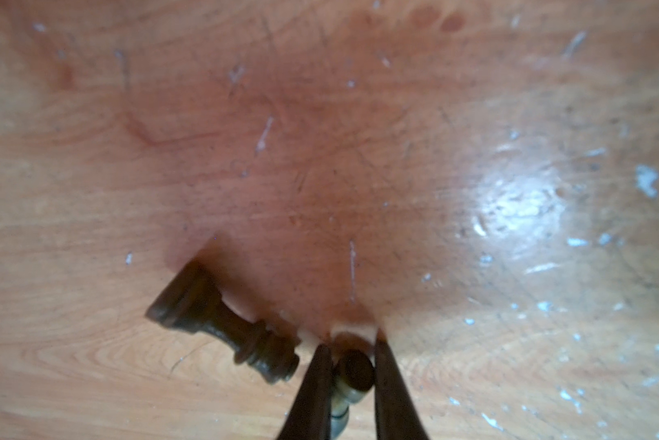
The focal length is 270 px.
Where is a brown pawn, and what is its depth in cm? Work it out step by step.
Position in the image: (188, 307)
Opposite edges: (166, 286), (298, 357)
Size in pixels = sqrt((298 - 166)^2 + (357 - 286)^2) = 150 px
Physical size ≈ 4.7 cm
Distance = focal length * physical size / size in pixels = 270 * 4.7 / 150 = 8.5 cm
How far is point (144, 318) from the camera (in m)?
0.104
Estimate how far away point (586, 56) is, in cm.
5.0
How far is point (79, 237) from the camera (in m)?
0.088
